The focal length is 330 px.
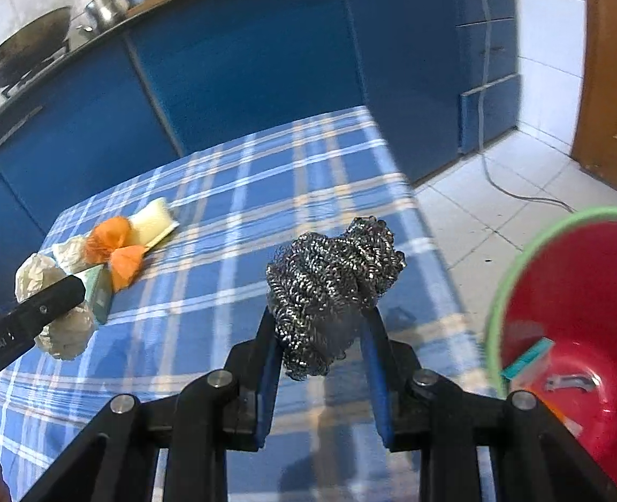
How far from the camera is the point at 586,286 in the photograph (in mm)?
259

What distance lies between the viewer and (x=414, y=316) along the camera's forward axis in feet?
0.635

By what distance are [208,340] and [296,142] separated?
0.842 ft

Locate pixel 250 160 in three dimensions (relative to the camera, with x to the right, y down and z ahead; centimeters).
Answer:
(-7.1, -10.8, 38.3)

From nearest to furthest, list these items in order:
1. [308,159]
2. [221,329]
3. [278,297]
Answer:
[278,297], [221,329], [308,159]

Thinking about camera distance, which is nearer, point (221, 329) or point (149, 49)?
point (221, 329)

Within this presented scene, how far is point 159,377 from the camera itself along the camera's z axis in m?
0.214

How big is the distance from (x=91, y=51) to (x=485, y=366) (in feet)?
2.358

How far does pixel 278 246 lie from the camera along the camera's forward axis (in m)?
0.270

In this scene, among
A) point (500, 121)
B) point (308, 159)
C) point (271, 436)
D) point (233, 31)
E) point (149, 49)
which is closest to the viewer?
point (271, 436)

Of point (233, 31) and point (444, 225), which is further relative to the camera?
point (444, 225)

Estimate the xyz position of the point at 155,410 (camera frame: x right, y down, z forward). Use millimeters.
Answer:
(-40, 42, 72)

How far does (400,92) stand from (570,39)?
72.3 cm

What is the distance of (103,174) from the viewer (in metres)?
0.585

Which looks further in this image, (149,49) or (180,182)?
(149,49)

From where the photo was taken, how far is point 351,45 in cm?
66.0

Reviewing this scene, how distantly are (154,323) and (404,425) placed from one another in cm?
24.0

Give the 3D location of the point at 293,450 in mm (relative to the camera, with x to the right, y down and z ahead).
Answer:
(-9, 111, 158)

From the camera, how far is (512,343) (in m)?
0.316

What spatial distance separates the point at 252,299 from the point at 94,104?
21.75 inches

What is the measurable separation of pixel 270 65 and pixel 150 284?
0.542 meters

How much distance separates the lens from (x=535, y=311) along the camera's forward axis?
29.2 centimetres

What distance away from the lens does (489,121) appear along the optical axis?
103.8 centimetres
